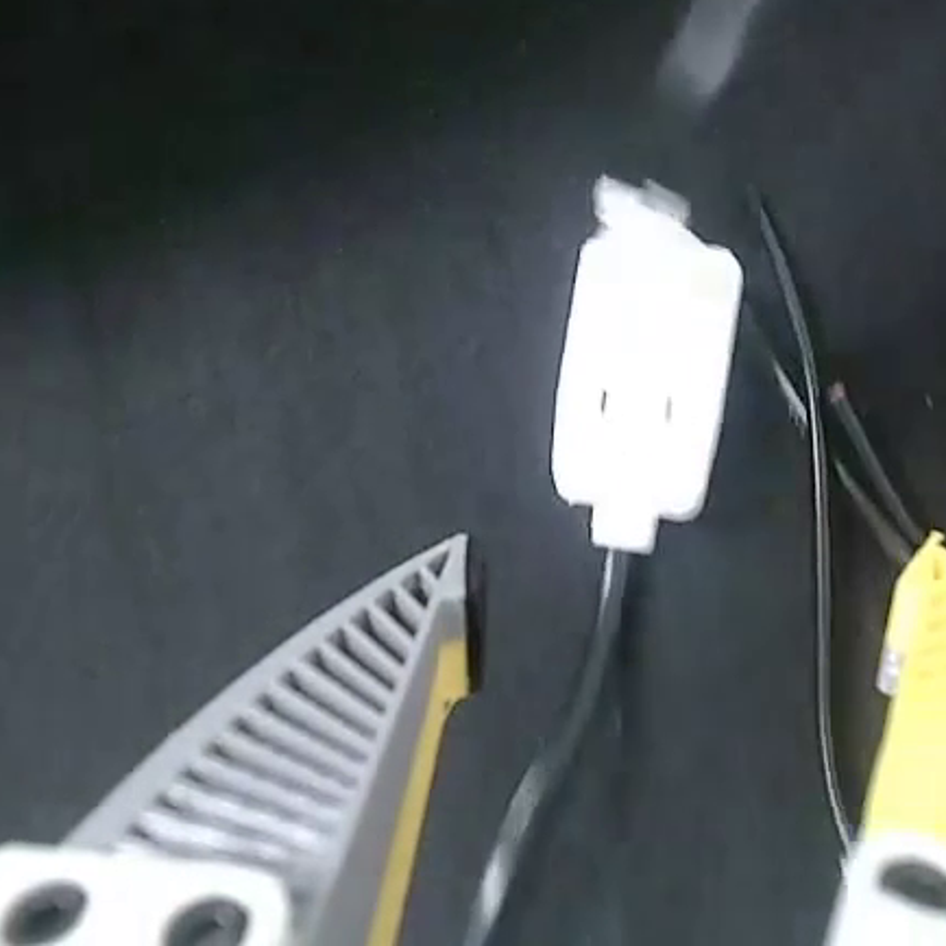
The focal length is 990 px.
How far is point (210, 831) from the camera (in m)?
0.082
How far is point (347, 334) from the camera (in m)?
0.198
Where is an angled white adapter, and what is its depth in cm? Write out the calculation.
Pixel: (655, 297)
Edge pixels: (562, 355), (725, 382)
Apparent size = √((725 − 562)² + (382 − 355)²) = 165 px
Actual size ≈ 2.8 cm
Distance from the camera = focal length × actual size ÷ apparent size = 990 × 2.8 ÷ 165 = 16.8 cm
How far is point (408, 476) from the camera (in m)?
0.192
